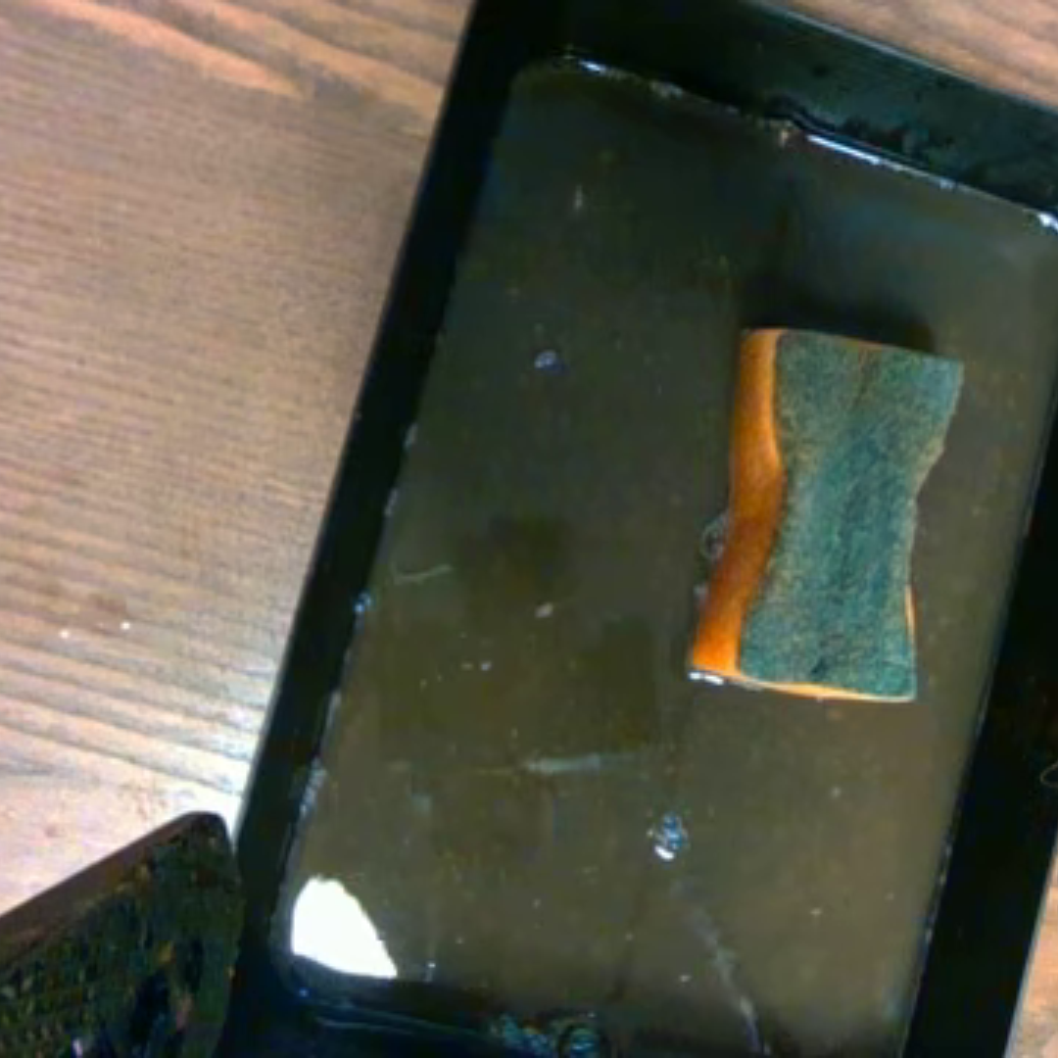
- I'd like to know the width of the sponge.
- 47 millimetres
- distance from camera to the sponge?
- 232 millimetres
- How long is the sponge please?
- 89 millimetres
